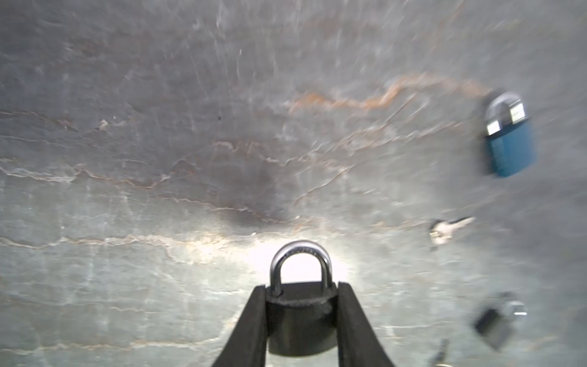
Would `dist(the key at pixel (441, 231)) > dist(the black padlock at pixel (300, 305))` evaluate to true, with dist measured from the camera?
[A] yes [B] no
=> [A] yes
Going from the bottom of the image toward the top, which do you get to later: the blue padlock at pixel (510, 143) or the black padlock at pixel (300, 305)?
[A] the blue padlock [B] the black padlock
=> [A] the blue padlock
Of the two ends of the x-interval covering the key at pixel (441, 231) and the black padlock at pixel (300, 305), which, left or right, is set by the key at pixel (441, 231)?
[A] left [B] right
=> [B] right
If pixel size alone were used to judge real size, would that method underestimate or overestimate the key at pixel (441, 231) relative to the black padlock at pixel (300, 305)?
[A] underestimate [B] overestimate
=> [A] underestimate
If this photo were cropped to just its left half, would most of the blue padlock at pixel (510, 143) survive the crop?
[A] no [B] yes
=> [A] no
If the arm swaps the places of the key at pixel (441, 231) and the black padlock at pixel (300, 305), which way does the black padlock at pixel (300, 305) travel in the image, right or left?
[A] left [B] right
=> [B] right
